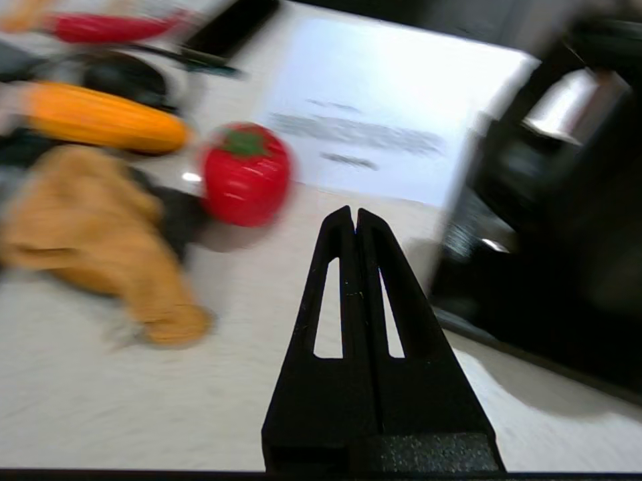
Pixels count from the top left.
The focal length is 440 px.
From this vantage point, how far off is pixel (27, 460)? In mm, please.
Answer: 240 mm
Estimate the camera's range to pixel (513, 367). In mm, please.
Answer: 291 mm
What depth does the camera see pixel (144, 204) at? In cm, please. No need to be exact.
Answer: 28 cm
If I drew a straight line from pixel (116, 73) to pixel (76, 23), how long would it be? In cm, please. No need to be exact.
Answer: 12 cm
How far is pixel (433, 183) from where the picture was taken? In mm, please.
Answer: 393 mm
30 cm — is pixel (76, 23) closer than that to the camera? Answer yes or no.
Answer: no
